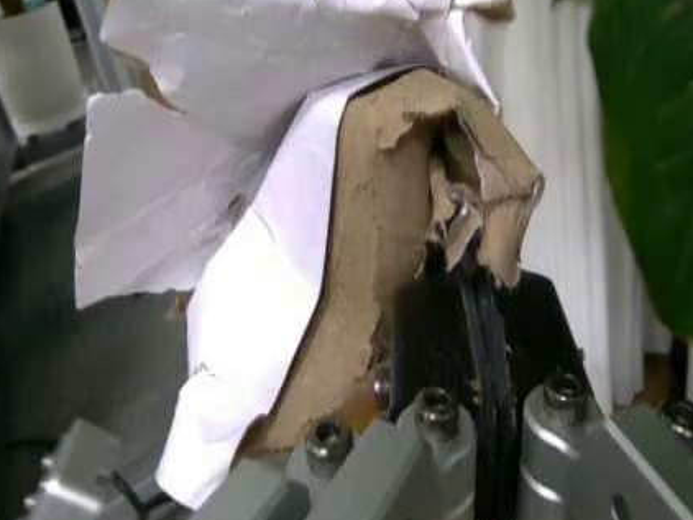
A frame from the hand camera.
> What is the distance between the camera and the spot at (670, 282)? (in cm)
27.0
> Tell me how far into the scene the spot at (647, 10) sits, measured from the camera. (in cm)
27.3
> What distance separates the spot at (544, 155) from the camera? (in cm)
64.9
